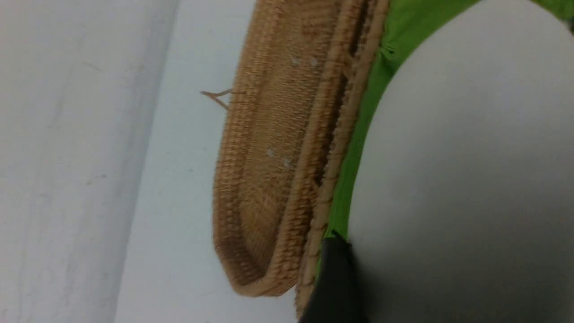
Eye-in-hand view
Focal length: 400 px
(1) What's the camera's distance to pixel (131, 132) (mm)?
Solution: Looks like 542 mm.
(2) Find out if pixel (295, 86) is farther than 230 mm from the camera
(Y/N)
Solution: Y.
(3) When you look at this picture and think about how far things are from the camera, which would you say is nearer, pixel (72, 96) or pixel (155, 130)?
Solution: The closer one is pixel (72, 96).
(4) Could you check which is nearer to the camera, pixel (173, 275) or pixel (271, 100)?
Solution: Pixel (271, 100) is closer.
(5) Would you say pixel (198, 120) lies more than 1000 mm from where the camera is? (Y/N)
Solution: N.
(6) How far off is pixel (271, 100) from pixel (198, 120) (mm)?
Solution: Roughly 155 mm in a straight line.
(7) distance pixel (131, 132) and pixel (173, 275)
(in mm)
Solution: The distance is about 198 mm.
